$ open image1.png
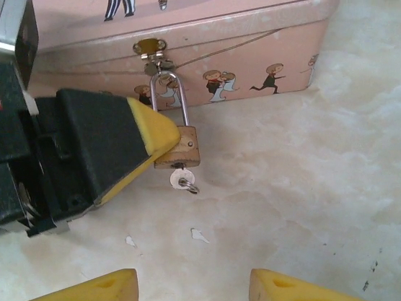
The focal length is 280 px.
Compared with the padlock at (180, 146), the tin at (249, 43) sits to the right in the photo.
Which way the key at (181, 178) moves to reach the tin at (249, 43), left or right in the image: right.
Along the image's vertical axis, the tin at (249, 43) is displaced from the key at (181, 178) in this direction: up.
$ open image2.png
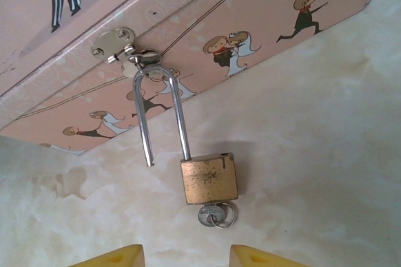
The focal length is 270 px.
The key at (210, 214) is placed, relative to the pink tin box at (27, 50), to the right in this shot.
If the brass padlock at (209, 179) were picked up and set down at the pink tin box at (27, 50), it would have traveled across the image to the left.
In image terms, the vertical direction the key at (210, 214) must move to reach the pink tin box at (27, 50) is up.
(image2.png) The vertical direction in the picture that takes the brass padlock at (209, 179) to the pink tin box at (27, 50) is up.
